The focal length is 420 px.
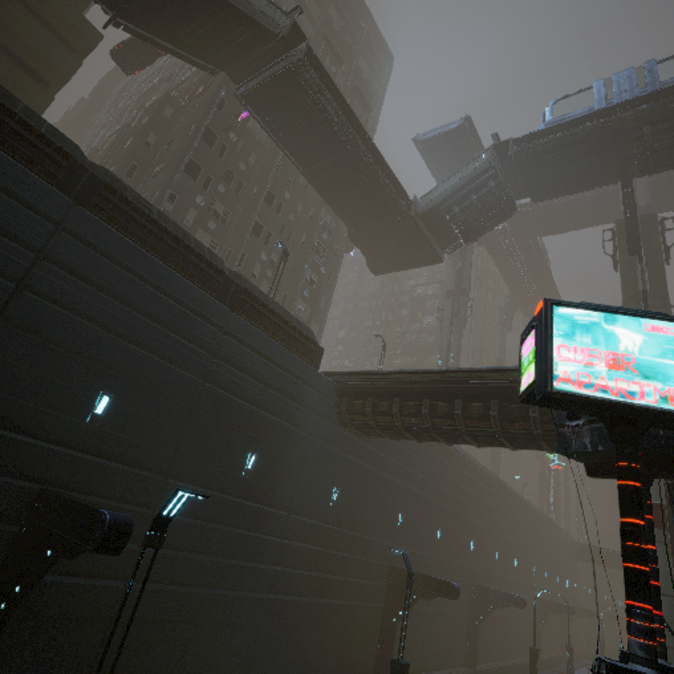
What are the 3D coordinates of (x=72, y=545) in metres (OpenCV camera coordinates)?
(-5.46, 4.28, 8.84)

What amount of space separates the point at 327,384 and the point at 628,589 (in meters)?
15.0

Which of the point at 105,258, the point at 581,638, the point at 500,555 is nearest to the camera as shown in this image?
the point at 105,258

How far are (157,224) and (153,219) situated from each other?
210 millimetres

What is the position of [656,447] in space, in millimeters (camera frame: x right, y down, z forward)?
(5317, 1829, 7283)

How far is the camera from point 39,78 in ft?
70.5

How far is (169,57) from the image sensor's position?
46.9 metres

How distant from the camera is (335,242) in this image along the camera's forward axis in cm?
4090

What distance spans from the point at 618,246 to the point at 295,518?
2476 cm

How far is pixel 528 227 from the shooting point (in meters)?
48.4

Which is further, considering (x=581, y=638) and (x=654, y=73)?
(x=581, y=638)

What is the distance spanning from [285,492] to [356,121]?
20445 millimetres

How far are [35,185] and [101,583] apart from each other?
1059cm

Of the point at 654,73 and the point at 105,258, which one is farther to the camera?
the point at 654,73

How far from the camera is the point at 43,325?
34.9ft

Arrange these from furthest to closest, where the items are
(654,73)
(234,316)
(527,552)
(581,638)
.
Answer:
(581,638) → (527,552) → (654,73) → (234,316)

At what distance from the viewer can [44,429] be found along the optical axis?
10732 mm

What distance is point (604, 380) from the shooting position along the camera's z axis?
5.79 meters

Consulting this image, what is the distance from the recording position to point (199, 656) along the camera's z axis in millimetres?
13887

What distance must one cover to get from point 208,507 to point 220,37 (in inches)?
836

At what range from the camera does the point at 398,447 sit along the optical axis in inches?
970

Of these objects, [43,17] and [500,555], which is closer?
[43,17]

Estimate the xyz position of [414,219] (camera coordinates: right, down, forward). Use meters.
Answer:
(5.33, -8.16, 29.08)
